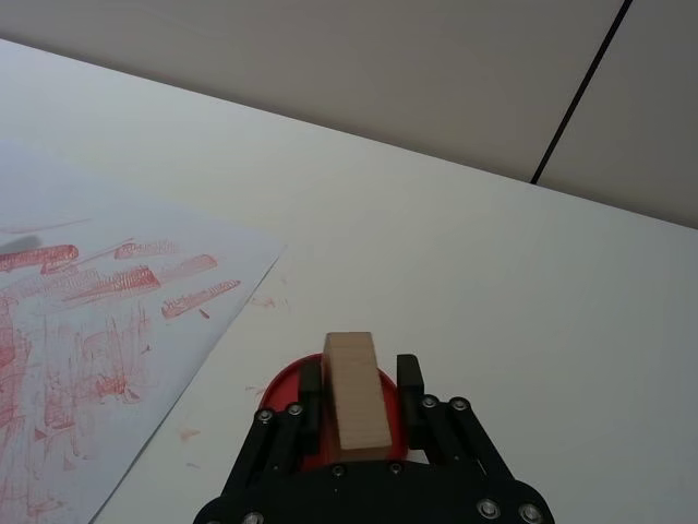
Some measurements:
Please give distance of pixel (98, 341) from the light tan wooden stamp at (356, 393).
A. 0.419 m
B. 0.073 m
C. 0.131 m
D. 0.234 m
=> C
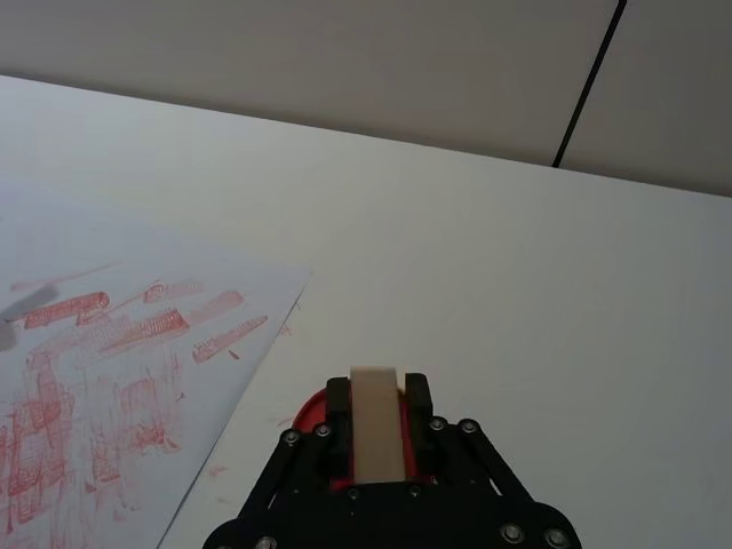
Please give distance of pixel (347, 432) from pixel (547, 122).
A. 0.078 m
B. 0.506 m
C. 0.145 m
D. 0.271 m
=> D
